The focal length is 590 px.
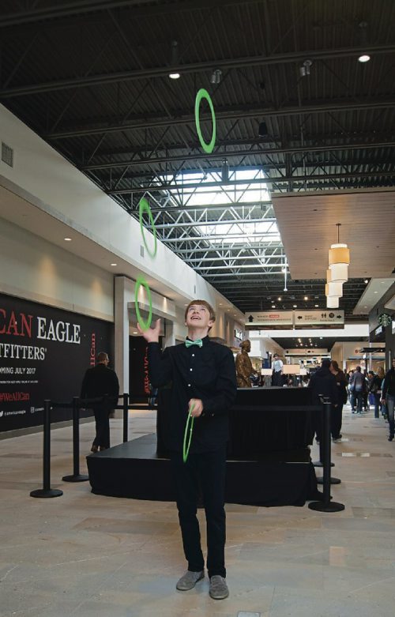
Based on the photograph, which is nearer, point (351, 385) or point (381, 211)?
point (381, 211)

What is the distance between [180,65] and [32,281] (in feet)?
19.8

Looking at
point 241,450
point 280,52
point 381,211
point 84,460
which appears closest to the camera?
point 241,450

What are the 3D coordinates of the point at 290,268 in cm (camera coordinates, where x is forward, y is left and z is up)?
(1884, -295, 126)

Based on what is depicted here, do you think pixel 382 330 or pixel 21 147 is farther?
pixel 382 330

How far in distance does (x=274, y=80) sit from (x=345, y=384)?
6.55 m

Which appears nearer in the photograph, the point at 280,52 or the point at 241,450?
the point at 241,450

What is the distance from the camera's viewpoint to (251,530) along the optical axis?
4.71 m

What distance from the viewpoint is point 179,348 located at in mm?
3551

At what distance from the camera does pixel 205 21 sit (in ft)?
28.9

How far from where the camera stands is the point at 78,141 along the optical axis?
14.0 meters

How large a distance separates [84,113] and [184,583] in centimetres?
1092

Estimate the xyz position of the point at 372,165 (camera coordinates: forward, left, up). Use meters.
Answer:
(15.52, -4.58, 3.74)

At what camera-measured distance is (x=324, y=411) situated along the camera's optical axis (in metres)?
5.57

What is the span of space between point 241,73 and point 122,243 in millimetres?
6528

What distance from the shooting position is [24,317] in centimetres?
1288

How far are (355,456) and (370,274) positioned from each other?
12.0m

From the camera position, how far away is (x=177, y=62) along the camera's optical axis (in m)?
9.41

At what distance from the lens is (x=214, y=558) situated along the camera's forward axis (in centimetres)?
334

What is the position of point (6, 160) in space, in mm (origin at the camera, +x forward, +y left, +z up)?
(10117, 3258, 2522)

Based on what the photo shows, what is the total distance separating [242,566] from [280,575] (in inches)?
11.1

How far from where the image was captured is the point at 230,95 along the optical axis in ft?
38.3

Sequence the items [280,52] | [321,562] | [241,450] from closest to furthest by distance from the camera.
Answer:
[321,562], [241,450], [280,52]
